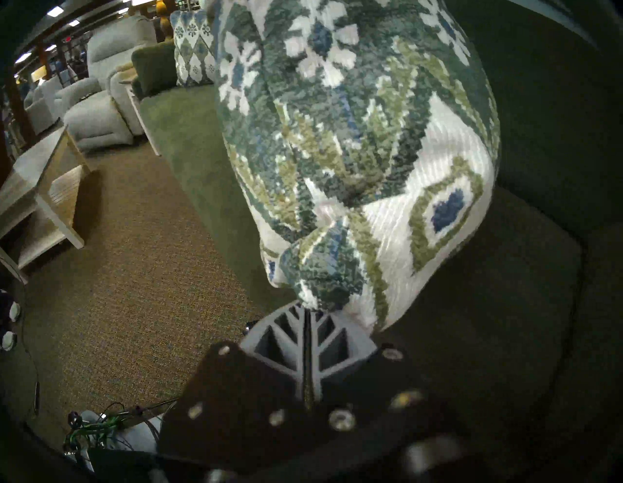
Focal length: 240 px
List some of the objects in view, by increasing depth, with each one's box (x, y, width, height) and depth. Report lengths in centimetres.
1. white end table: [119, 68, 42, 88], 143.2 cm
2. gray recliner chair: [55, 16, 101, 134], 158.7 cm

